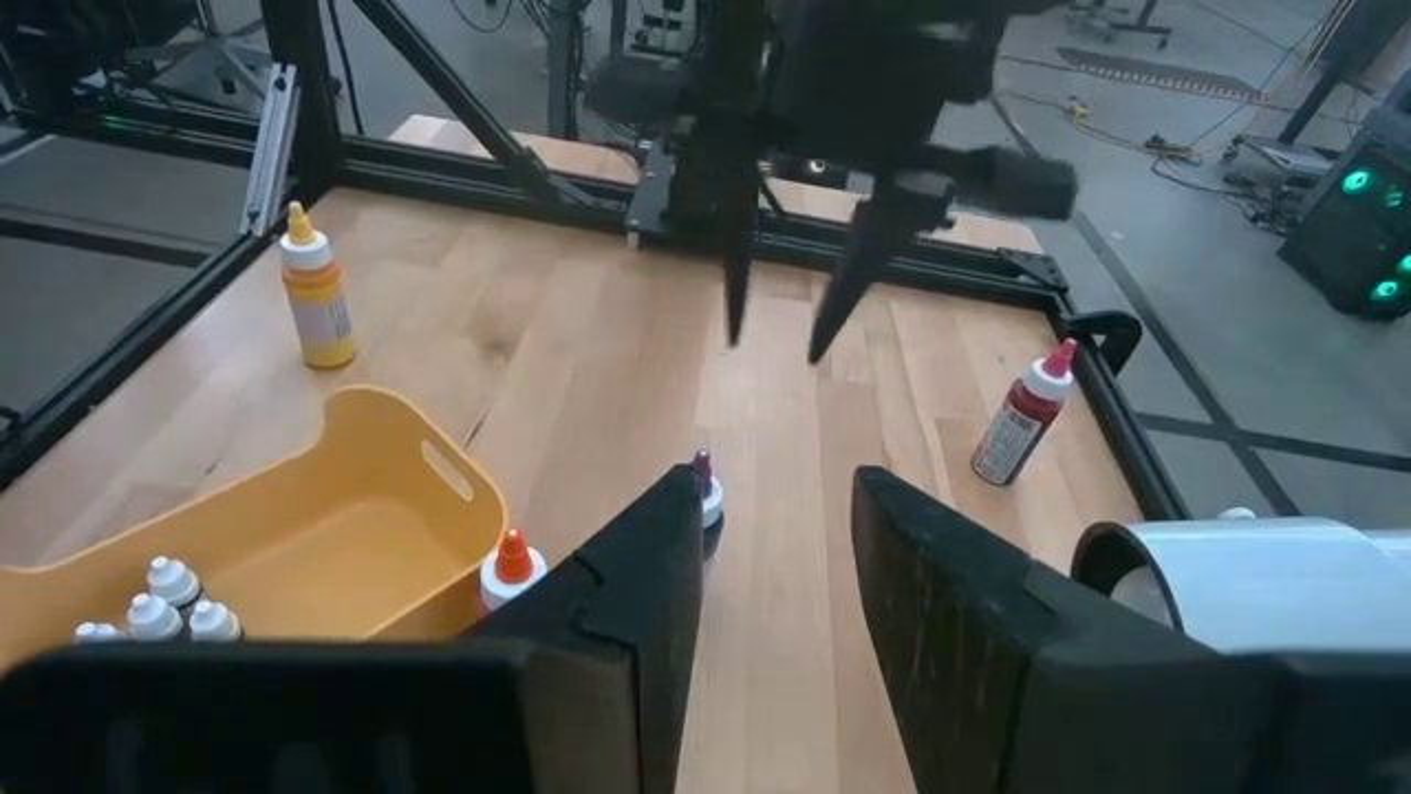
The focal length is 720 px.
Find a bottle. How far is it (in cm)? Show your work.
Position in the image: (1041, 387)
Opposite edges: (988, 482), (1069, 340)
Apparent size = √((1069 - 988)² + (482 - 340)²) = 163 px
True size ≈ 11.6 cm
Distance from the camera = focal length · true size / apparent size = 720 · 11.6 / 163 = 51.2 cm
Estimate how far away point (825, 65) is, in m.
0.24
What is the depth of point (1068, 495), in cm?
52.2
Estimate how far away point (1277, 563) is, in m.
0.30
